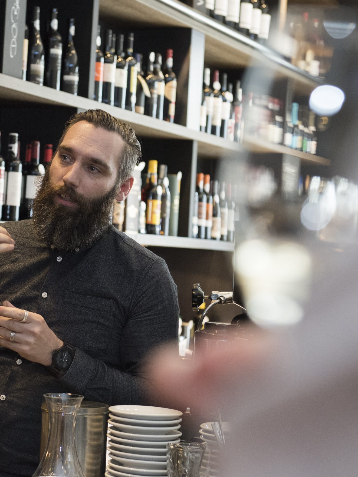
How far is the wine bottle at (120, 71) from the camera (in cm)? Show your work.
Edges: (122, 34), (120, 107)
Actual size ≈ 33.7 cm
Size in the image = sqrt((122 - 120)^2 + (107 - 34)^2) = 73 px
Focal length ≈ 640 px
Depth = focal length * actual size / size in the image = 640 * 33.7 / 73 = 295.5 cm
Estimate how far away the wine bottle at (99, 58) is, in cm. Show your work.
Edges: (100, 25), (97, 100)
Actual size ≈ 32.8 cm
Size in the image = sqrt((100 - 97)^2 + (100 - 25)^2) = 75 px
Depth = focal length * actual size / size in the image = 640 * 32.8 / 75 = 279.9 cm
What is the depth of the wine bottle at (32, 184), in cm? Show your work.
Edges: (39, 141), (22, 219)
Actual size ≈ 31.7 cm
Size in the image = sqrt((39 - 22)^2 + (219 - 141)^2) = 80 px
Depth = focal length * actual size / size in the image = 640 * 31.7 / 80 = 253.6 cm
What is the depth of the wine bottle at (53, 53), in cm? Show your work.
Edges: (55, 8), (52, 88)
Actual size ≈ 32.3 cm
Size in the image = sqrt((55 - 52)^2 + (88 - 8)^2) = 80 px
Depth = focal length * actual size / size in the image = 640 * 32.3 / 80 = 258.4 cm
